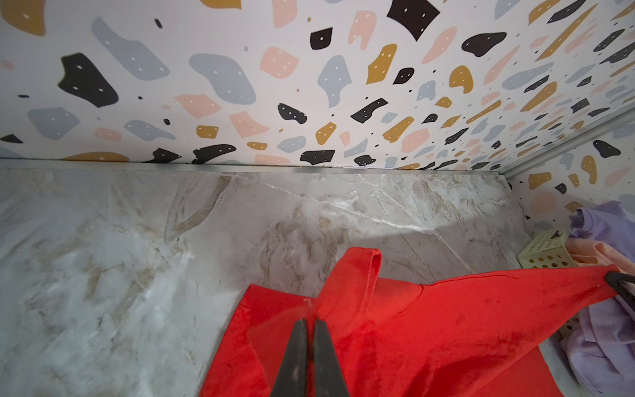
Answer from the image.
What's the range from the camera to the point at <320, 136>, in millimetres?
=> 303 millimetres.
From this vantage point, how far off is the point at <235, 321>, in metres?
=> 0.216 metres.
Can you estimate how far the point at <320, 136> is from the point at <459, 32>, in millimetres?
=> 172 millimetres.
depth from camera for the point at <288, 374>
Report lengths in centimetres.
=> 6.5 centimetres.
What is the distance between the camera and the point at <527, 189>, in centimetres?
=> 64.9 centimetres.
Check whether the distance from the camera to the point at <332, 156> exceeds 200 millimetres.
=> Yes.
